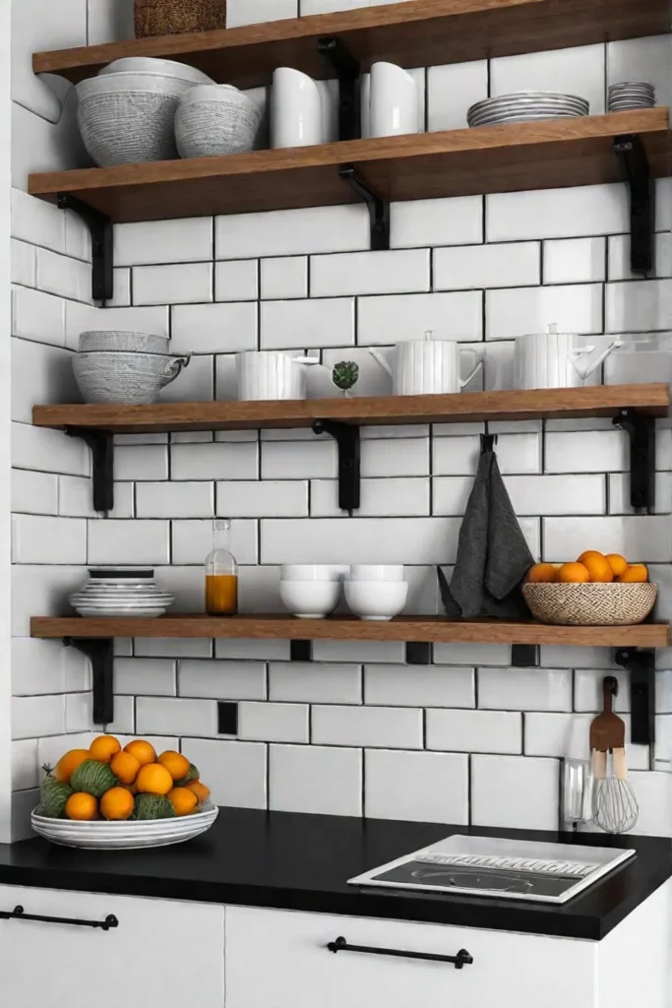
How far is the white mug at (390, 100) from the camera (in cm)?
241.6
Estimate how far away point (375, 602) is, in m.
2.340
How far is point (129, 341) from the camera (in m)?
2.514
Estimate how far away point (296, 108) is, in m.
2.479
